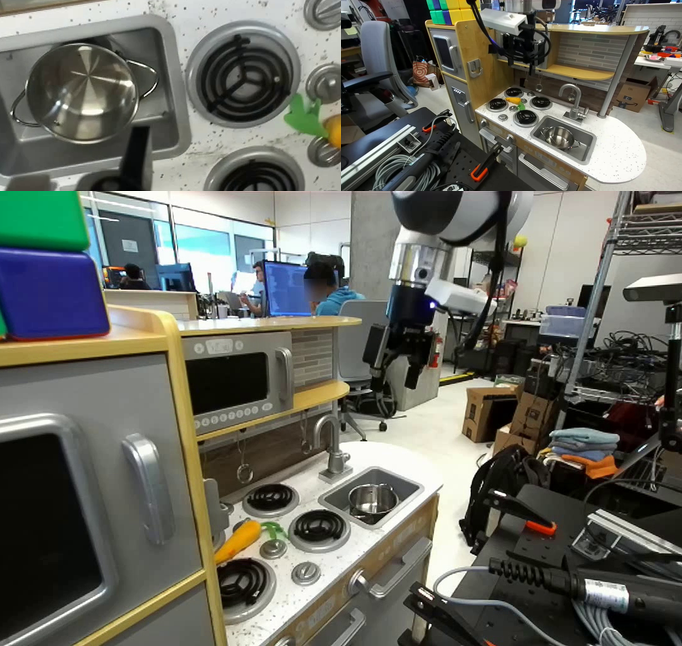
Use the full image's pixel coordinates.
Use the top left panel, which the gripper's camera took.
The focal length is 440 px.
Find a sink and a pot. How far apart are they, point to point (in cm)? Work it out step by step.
Sink: at (181, 113), depth: about 54.1 cm
Pot: at (83, 93), depth: about 52.9 cm
Difference across the image: about 12.0 cm
Depth difference = 54.1 - 52.9 = 1.2 cm
Total distance = sqrt(difference across the image^2 + depth difference^2) = sqrt(12.0^2 + 1.2^2) = 12.1 cm
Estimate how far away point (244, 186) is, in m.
0.590
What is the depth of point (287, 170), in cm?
57.6
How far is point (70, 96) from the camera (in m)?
0.528
